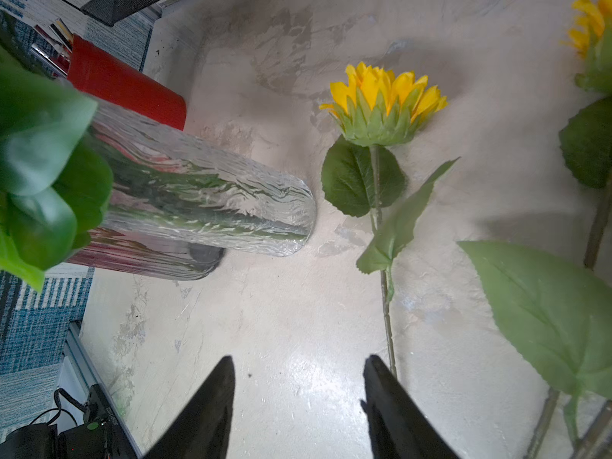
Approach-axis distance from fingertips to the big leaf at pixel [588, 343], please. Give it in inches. 1.2 inches
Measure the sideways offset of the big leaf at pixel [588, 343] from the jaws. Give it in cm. 14.3 centimeters to the right
